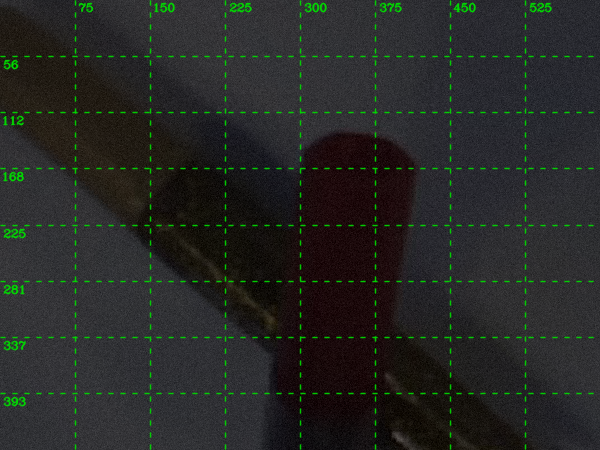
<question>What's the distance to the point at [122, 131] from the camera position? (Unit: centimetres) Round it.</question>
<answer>15cm.</answer>
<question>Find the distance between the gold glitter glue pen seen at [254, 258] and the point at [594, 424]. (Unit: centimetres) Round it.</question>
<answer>5cm.</answer>
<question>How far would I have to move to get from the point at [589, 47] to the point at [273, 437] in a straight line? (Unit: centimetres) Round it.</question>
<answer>6cm.</answer>
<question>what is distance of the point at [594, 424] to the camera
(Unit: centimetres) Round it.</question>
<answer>15cm.</answer>
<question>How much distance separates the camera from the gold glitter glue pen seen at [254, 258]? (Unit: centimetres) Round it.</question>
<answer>15cm.</answer>
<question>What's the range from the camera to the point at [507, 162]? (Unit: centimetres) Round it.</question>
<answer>14cm.</answer>
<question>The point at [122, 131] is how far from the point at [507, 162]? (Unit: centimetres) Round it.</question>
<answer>5cm.</answer>
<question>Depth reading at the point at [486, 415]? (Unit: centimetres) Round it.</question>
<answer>15cm.</answer>
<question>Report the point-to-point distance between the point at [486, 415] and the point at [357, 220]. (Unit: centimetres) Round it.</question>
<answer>4cm.</answer>
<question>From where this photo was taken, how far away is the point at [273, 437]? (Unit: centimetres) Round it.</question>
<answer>14cm.</answer>
